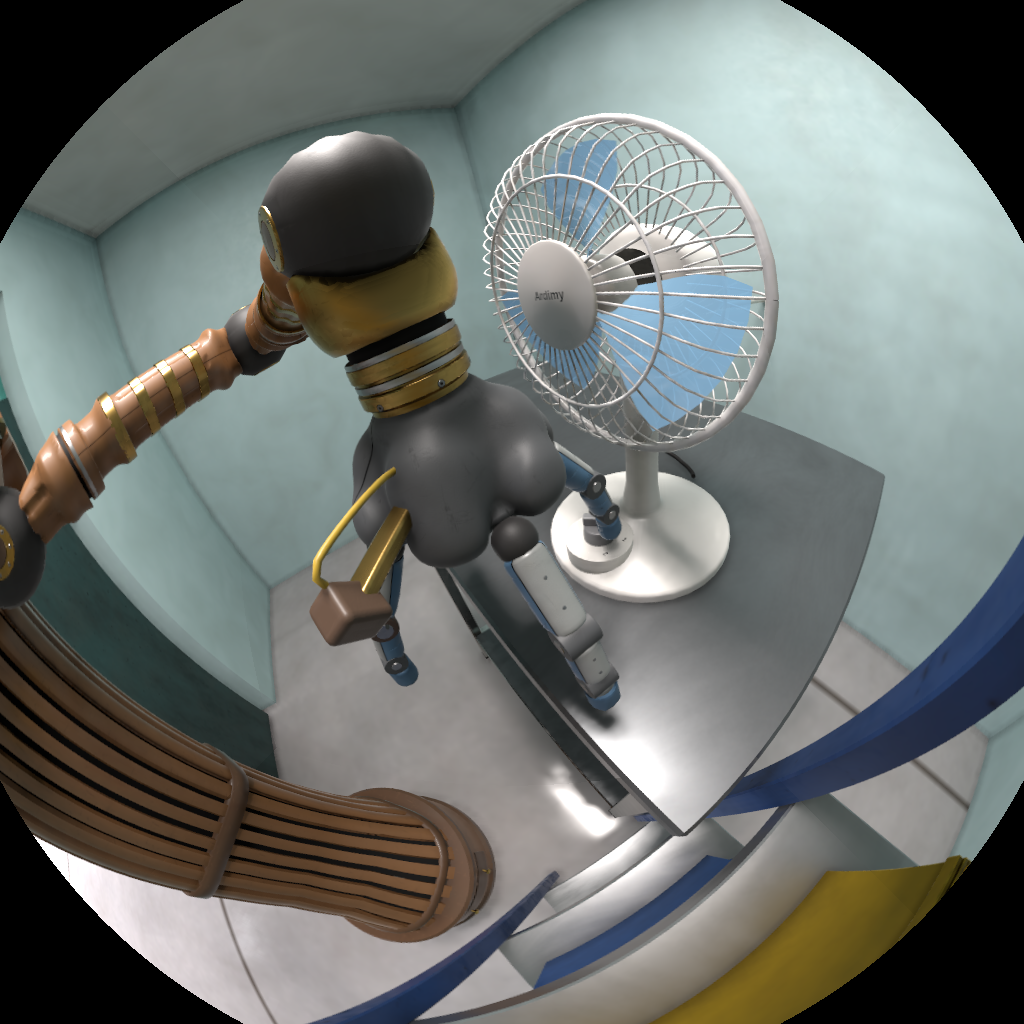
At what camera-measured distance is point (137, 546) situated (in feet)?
2.947

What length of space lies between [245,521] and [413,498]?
2.582m

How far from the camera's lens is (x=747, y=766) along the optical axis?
166 mm

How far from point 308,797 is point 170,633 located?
3.827 ft

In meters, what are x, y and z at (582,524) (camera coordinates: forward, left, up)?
(0.362, -0.074, -0.013)

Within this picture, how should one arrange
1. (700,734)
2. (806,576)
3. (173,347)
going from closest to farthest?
(700,734), (806,576), (173,347)

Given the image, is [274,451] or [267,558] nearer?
[274,451]

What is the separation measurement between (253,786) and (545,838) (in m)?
0.987

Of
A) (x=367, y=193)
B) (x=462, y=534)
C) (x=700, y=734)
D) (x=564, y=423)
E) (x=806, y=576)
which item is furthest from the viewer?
(x=564, y=423)

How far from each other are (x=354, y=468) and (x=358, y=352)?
0.067 metres

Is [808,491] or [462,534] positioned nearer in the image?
[462,534]

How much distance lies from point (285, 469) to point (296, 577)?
859 millimetres

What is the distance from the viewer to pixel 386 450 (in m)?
0.157

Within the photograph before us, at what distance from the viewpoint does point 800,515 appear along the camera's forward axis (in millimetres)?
332

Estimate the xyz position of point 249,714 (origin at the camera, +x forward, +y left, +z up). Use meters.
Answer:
(1.221, 1.356, -1.046)

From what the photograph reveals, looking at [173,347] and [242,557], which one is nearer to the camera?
[173,347]

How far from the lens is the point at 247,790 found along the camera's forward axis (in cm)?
38.5

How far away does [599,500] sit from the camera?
271 mm

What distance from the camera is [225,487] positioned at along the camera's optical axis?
178.6cm

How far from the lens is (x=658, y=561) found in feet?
1.034

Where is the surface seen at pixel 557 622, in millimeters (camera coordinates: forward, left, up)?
(164, -22, -54)

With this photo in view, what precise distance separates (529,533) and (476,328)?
99.97 inches

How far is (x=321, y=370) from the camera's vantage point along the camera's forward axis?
1.865 meters
